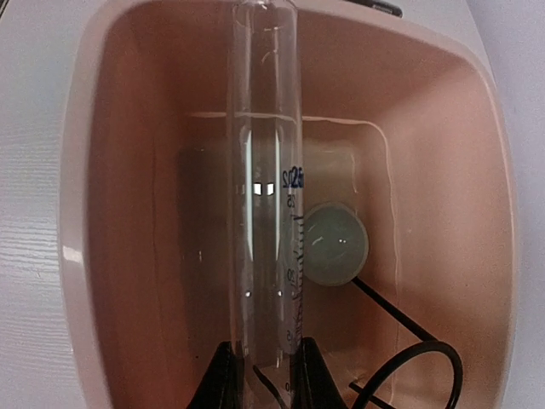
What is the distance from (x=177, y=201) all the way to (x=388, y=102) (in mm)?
170

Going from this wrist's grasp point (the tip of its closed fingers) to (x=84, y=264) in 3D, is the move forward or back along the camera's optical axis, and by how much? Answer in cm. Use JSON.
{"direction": "back", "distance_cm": 2.0}

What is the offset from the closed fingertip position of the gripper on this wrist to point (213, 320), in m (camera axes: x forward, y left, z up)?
(0.123, 0.041, -0.039)

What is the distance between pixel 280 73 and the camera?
0.278 feet

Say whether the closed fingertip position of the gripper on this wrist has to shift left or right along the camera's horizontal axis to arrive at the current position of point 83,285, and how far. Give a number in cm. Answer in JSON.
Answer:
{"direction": "left", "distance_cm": 5.3}

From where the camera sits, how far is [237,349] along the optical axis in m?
0.08

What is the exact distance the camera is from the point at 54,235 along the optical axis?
0.19m

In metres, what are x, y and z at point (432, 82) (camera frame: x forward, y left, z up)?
(0.149, -0.101, 0.075)

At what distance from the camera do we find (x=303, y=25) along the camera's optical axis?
11.0cm

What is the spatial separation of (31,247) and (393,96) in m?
0.30

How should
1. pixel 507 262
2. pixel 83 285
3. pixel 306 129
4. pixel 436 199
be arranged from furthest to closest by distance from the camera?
pixel 306 129 → pixel 436 199 → pixel 507 262 → pixel 83 285

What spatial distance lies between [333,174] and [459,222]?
0.12 meters

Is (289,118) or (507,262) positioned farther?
(507,262)

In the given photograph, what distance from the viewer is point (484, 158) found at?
0.446 feet

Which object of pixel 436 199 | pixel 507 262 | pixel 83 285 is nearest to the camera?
pixel 83 285

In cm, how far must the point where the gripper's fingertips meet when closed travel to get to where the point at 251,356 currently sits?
1.6

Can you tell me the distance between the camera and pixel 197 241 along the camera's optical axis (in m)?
0.22

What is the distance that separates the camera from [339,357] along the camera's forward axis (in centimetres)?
24.0

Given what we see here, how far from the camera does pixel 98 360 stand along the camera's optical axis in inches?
2.77

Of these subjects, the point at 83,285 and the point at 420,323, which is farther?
the point at 420,323

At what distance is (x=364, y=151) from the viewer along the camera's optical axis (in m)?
0.23

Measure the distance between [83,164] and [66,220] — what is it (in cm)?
1.8

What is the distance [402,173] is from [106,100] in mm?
197

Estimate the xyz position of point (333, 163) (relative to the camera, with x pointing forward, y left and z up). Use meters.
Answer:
(0.248, -0.058, 0.036)

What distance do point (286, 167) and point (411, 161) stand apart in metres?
0.15

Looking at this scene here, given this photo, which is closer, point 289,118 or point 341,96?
point 289,118

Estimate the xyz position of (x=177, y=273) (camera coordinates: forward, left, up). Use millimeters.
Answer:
(209, 66, -51)
